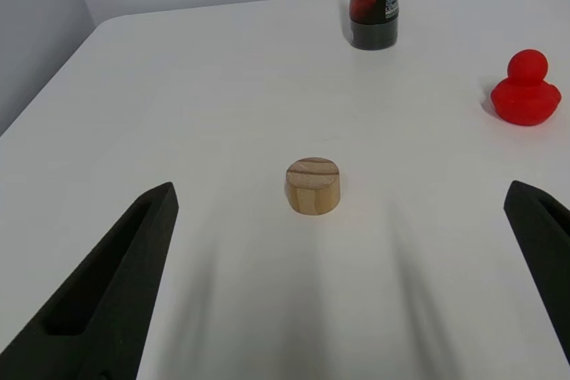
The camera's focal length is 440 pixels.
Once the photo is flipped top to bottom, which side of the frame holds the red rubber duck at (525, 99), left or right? right
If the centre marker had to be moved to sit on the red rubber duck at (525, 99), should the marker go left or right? right
